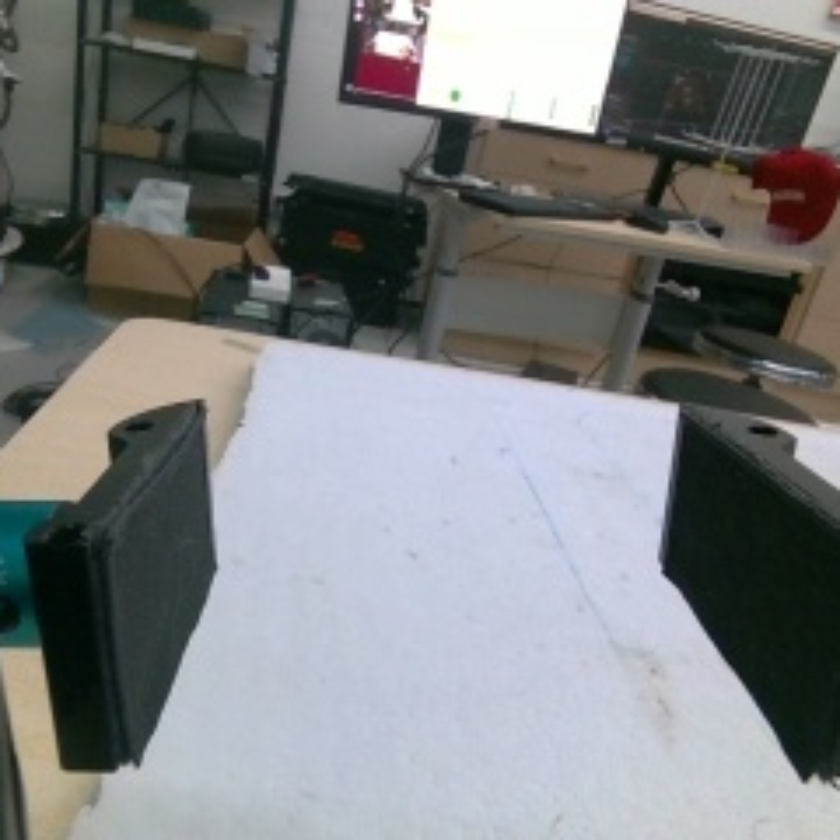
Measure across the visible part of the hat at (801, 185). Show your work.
Real size ≈ 19.3 cm
Endpoints: (789, 151), (819, 234)
Size in pixels = √((819 - 789)² + (234 - 151)²) = 88 px
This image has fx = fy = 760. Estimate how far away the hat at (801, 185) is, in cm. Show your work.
Depth = focal length · real size / size in pixels = 760 · 19.3 / 88 = 166.7 cm
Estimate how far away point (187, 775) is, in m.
0.171
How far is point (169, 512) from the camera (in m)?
0.088
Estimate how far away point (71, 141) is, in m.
2.895
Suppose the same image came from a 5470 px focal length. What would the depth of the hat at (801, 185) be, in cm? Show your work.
Depth = focal length · real size / size in pixels = 5470 · 19.3 / 88 = 1199.7 cm
